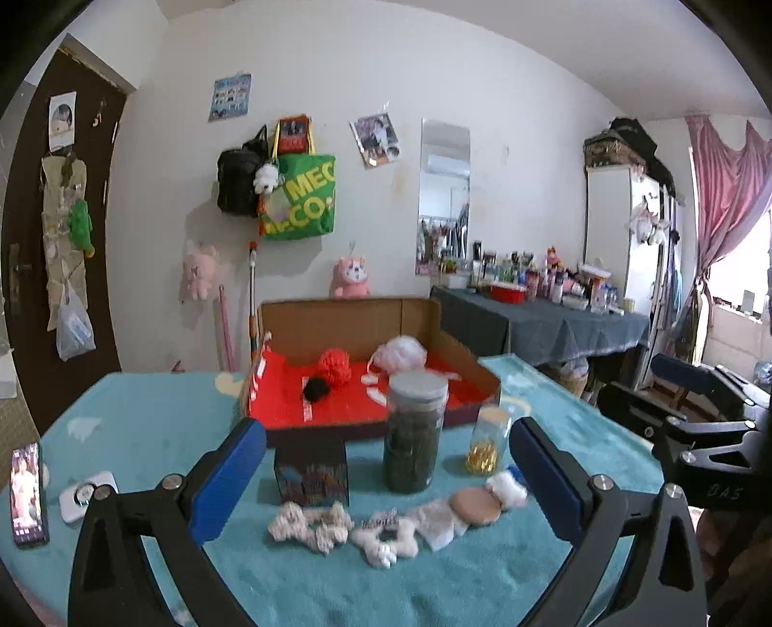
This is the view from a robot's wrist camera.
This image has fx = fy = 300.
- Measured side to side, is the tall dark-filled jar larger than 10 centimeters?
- no
